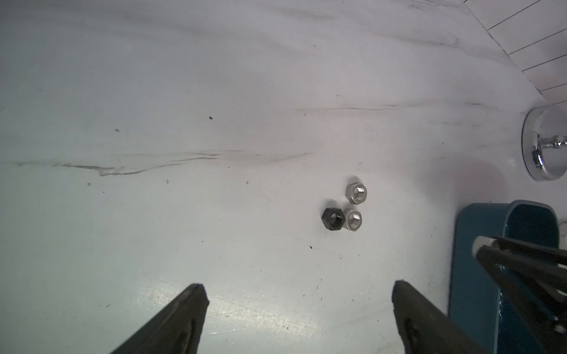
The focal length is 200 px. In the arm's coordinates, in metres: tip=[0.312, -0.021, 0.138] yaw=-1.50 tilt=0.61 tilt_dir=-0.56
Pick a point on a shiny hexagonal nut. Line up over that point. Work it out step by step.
Shiny hexagonal nut: at (353, 218)
Where the gripper would land: (246, 231)
Gap right in the picture ~ 0.132 m
Gap up in the picture ~ 0.004 m
Picture right, in the arm's axes = (cos(yaw), sin(yaw)) = (cos(-1.50), sin(-1.50)) = (0.071, -0.997)
Picture up, in the arm's axes = (-sin(yaw), cos(yaw)) = (0.997, 0.071)
Move = gap right * picture right + gap up * picture up = 0.132 * (0.071, -0.997) + 0.004 * (0.997, 0.071) = (0.013, -0.131) m
New position = tip + move = (0.312, -0.021) + (0.013, -0.131) = (0.325, -0.152) m
Length of the move = sqrt(0.013**2 + (-0.131)**2) = 0.132 m
Lined up already (within 0.02 m)? 0.132 >= 0.02, so no
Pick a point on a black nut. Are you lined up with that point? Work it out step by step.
Black nut: at (333, 215)
Where the gripper would land: (246, 231)
Gap right in the picture ~ 0.103 m
Gap up in the picture ~ 0.009 m
Picture right, in the arm's axes = (cos(yaw), sin(yaw)) = (cos(-1.50), sin(-1.50)) = (0.071, -0.997)
Picture up, in the arm's axes = (-sin(yaw), cos(yaw)) = (0.997, 0.071)
Move = gap right * picture right + gap up * picture up = 0.103 * (0.071, -0.997) + 0.009 * (0.997, 0.071) = (0.016, -0.102) m
New position = tip + move = (0.312, -0.021) + (0.016, -0.102) = (0.328, -0.123) m
Length of the move = sqrt(0.016**2 + (-0.102)**2) = 0.103 m
Lined up (within 0.02 m)? 0.103 >= 0.02, so no
